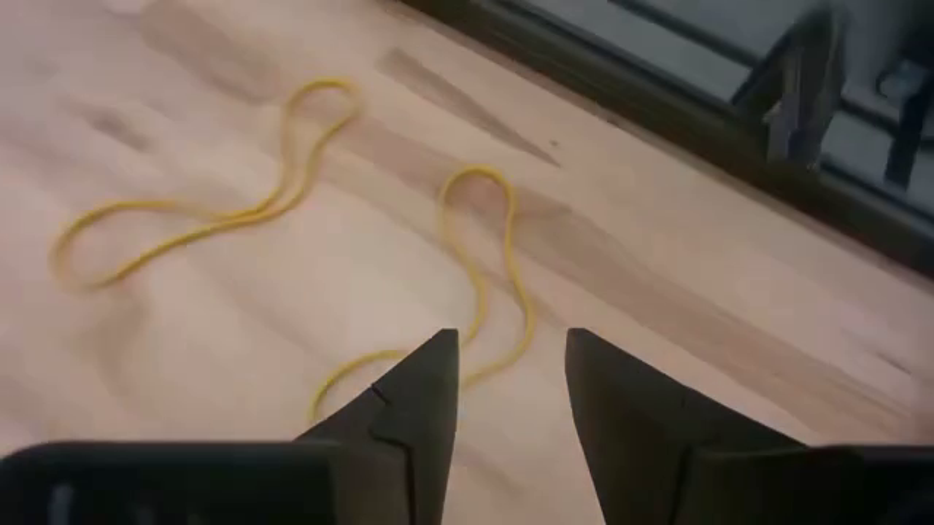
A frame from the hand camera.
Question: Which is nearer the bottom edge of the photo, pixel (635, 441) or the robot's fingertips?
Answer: Pixel (635, 441) is closer to the bottom edge than the robot's fingertips.

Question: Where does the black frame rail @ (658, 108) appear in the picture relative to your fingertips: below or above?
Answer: In the picture, the black frame rail @ (658, 108) is above the fingertips.

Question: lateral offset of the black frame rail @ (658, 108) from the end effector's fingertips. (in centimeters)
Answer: Roughly 8.2 centimeters right for the black frame rail @ (658, 108).

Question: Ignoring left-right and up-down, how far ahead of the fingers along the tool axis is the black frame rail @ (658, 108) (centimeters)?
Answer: Approx. 14.9 centimeters.

